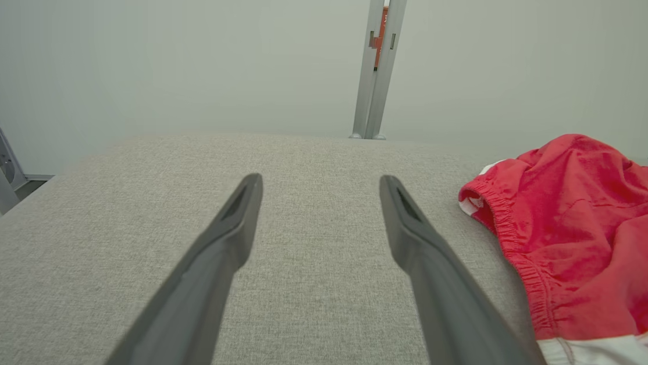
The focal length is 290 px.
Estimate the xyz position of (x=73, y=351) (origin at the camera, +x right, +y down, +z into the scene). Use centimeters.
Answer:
(-16.0, 10.9, 17.2)

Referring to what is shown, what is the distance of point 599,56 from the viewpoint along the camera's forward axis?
0.710 m

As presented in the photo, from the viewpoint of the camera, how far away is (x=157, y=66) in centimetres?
65.1

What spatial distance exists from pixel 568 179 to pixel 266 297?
306mm

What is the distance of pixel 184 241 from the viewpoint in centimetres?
24.8

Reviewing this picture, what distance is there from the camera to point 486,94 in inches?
29.49

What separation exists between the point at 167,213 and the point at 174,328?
0.831 feet

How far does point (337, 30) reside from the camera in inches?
25.26

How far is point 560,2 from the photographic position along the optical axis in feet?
2.082

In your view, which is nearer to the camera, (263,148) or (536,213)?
(536,213)

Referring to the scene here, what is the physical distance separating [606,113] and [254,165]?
3.358 feet

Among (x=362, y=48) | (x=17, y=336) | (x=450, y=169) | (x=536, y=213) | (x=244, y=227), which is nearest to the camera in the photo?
(x=244, y=227)

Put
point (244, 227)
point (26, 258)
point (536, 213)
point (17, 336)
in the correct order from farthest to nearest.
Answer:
point (536, 213), point (26, 258), point (17, 336), point (244, 227)

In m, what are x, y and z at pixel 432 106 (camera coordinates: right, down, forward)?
(0.289, -0.203, 0.760)

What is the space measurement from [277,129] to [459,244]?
1.938 feet

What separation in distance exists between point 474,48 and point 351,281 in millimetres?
698

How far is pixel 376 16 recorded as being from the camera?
0.632 m

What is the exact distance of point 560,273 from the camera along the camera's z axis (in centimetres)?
21.7

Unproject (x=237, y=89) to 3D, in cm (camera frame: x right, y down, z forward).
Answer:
(-21.9, -23.6, 69.8)

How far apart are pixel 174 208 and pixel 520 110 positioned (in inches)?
34.68

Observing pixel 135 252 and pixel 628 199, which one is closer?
pixel 135 252

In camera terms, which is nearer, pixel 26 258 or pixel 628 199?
pixel 26 258

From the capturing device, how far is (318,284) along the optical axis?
0.224 metres
